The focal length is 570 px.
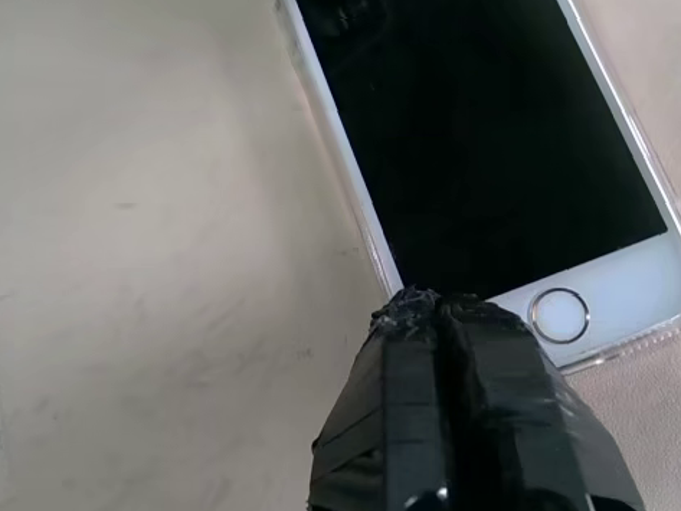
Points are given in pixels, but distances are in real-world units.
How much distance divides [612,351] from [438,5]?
0.254 feet

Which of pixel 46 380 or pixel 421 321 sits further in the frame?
pixel 46 380

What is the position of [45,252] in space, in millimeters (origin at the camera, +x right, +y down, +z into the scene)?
(-63, -1, 126)

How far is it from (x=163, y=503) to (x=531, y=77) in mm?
110

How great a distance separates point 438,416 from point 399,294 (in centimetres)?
3.8

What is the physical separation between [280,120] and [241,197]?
1.8 cm

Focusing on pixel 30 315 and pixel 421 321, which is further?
pixel 30 315

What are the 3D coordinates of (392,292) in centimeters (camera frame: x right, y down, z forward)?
(1.0, 0.7, 11.0)

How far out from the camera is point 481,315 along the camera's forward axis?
0.276 ft

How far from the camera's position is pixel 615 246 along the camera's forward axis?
10.2 centimetres

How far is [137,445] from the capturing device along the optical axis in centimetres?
11.3

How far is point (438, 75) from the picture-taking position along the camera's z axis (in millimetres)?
115

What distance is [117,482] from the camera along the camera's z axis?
4.43 inches

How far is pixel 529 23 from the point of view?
0.114 meters

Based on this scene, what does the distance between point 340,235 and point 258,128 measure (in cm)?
2.9

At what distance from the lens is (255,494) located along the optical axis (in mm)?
107

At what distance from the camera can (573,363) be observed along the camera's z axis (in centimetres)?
9.9

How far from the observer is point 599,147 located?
0.107m

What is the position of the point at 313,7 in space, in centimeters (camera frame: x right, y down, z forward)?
(-0.6, -5.3, 12.3)
